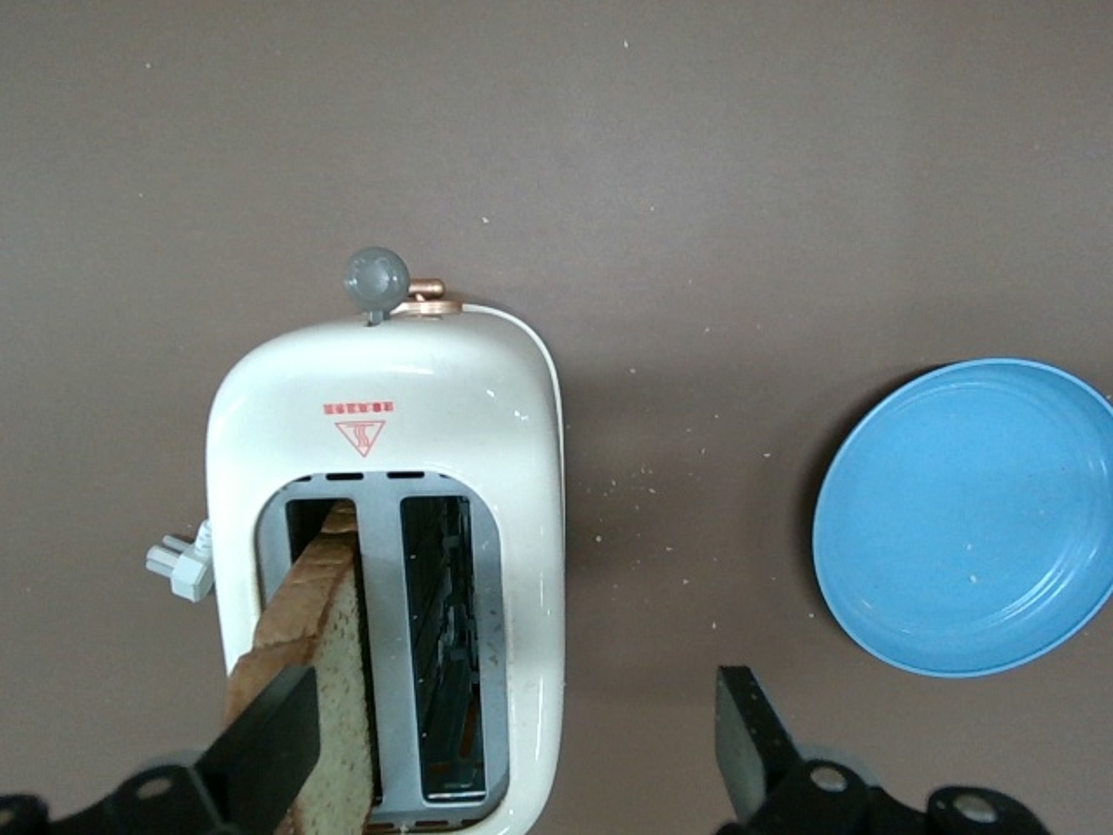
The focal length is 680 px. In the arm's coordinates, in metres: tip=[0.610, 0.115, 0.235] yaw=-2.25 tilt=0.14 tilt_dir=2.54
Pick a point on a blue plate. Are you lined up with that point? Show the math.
Blue plate: pixel (964, 534)
Going straight down, the gripper lands at: (531, 544)
Offset right in the picture ~ 0.263 m
Offset up in the picture ~ -0.068 m
Picture right, in the arm's axes = (cos(yaw), sin(yaw)) = (cos(-2.25), sin(-2.25)) = (-0.628, -0.778)
Picture up, in the arm's axes = (-sin(yaw), cos(yaw)) = (0.778, -0.628)
Move = offset right * picture right + offset up * picture up = 0.263 * (-0.628, -0.778) + (-0.068) * (0.778, -0.628) = (-0.218, -0.162) m
Goal = tip + move = (0.610, 0.115) + (-0.218, -0.162) = (0.392, -0.047) m
Length of the move = sqrt((-0.218)**2 + (-0.162)**2) = 0.272 m
Lined up (within 0.02 m)? 0.272 >= 0.02, so no
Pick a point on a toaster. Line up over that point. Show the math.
Toaster: pixel (411, 409)
Going straight down, the gripper lands at: (531, 544)
Offset right in the picture ~ -0.040 m
Offset up in the picture ~ 0.051 m
Picture right, in the arm's axes = (cos(yaw), sin(yaw)) = (cos(-2.25), sin(-2.25)) = (-0.628, -0.778)
Picture up, in the arm's axes = (-sin(yaw), cos(yaw)) = (0.778, -0.628)
Move = offset right * picture right + offset up * picture up = -0.040 * (-0.628, -0.778) + 0.051 * (0.778, -0.628) = (0.065, -0.001) m
Goal = tip + move = (0.610, 0.115) + (0.065, -0.001) = (0.675, 0.114) m
Length of the move = sqrt(0.065**2 + (-0.001)**2) = 0.065 m
Lined up before the move (within 0.02 m)? 0.065 >= 0.02, so no
